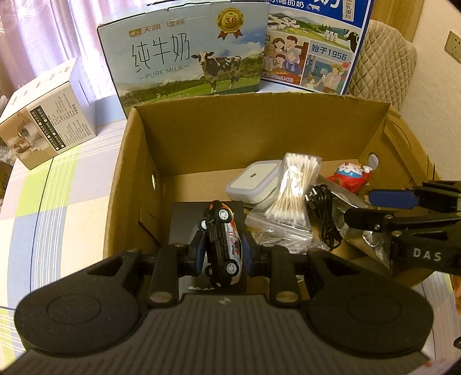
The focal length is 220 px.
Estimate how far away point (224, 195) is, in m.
0.286
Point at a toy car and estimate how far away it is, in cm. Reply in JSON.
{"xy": [223, 270], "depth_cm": 13.4}
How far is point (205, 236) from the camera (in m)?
0.143
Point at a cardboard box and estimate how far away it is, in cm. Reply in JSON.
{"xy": [173, 143], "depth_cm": 24.9}
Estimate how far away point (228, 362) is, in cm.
3.6
